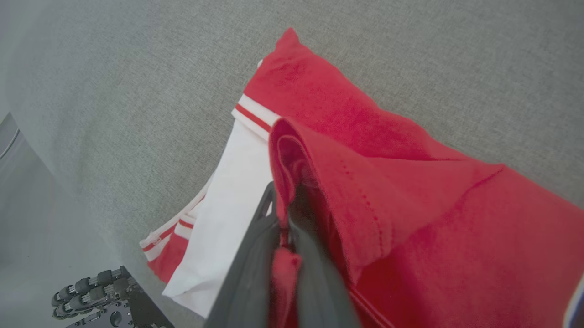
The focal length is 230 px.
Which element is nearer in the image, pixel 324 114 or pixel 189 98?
pixel 324 114

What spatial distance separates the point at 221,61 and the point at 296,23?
0.064 meters

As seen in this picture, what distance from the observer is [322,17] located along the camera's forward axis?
0.161 metres

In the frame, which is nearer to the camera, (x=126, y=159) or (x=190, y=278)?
(x=190, y=278)

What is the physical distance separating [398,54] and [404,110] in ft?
0.129

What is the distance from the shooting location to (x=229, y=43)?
0.177 m

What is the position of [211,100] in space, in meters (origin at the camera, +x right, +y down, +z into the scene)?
(-0.061, -0.061, 0.171)

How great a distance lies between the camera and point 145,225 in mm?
174

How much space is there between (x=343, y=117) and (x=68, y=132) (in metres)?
0.284

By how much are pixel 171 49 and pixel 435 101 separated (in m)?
0.211

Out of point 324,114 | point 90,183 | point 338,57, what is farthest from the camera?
point 90,183

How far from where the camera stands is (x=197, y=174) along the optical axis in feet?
0.540

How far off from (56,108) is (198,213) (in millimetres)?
243

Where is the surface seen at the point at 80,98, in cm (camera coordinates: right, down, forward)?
(-22.1, -8.5, 22.6)

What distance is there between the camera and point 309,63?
0.136 metres

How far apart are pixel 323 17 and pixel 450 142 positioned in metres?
0.123

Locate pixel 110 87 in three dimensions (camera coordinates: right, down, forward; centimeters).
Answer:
(-17.5, -8.9, 21.1)

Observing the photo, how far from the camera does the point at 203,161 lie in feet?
0.539

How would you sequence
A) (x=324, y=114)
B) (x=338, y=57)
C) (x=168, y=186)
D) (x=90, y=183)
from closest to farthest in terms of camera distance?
(x=324, y=114)
(x=338, y=57)
(x=168, y=186)
(x=90, y=183)

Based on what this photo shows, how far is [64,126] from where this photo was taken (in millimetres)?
231

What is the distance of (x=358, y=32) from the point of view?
0.151m

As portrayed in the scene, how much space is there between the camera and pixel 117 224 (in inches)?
7.22

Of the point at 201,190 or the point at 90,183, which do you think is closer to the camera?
the point at 201,190
